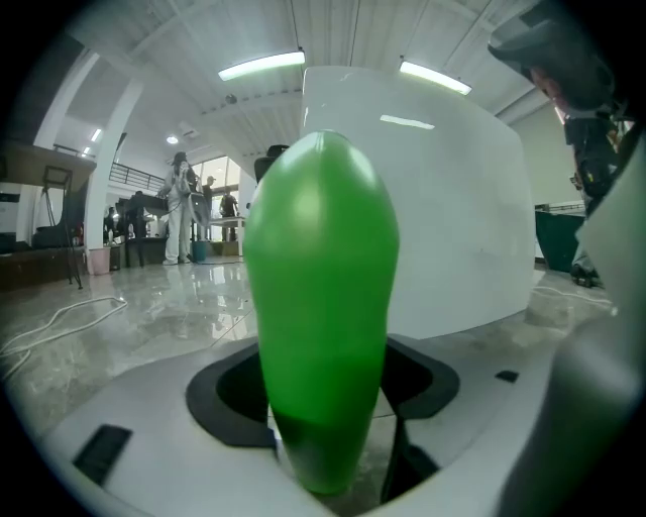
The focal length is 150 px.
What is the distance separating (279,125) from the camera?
2.667m

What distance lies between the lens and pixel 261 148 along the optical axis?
3463 millimetres

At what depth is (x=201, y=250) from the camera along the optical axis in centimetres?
191.9

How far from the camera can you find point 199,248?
1.896 m

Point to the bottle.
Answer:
[321, 303]

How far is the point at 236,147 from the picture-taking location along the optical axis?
10.605 ft

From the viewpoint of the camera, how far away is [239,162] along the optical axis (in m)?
3.736

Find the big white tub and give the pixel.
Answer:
(454, 222)
